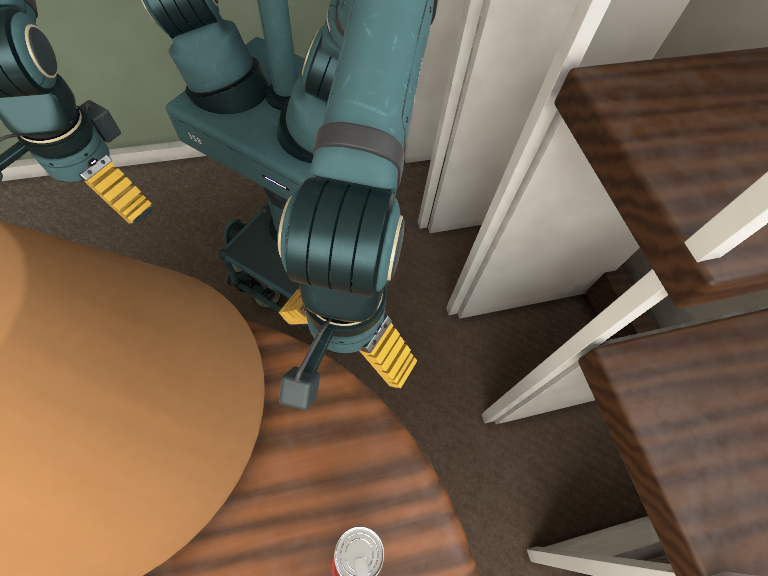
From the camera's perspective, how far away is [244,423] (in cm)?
71.2

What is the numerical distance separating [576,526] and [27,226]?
2.38 meters

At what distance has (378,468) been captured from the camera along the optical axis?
2.459ft

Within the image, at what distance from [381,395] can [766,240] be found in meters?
1.20

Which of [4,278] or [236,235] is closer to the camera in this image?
[4,278]

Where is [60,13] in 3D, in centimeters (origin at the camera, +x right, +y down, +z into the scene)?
(-107.8, -91.5, 146.0)

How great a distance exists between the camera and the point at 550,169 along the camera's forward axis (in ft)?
3.34

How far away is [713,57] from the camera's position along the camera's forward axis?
81.0 centimetres

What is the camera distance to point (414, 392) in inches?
62.76

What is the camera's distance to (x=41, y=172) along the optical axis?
6.338 feet

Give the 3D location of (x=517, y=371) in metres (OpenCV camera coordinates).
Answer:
(0.505, 0.316, 1.656)

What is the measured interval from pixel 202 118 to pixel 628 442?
1027 mm

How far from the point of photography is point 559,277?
1612 mm

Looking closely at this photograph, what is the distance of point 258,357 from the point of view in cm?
79.8

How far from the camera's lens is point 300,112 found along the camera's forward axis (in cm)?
77.0

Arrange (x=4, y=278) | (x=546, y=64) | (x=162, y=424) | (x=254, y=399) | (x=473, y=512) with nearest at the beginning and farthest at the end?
(x=4, y=278), (x=162, y=424), (x=254, y=399), (x=546, y=64), (x=473, y=512)

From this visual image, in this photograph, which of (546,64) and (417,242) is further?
(417,242)

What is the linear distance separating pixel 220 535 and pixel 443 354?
1102 millimetres

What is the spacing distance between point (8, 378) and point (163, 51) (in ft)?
5.39

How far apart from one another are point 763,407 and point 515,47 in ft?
3.35

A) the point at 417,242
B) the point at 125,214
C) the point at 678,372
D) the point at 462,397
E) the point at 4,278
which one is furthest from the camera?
the point at 417,242

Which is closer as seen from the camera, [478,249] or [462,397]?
[478,249]

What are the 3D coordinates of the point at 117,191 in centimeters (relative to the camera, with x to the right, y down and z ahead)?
(-31.5, -11.4, 51.8)
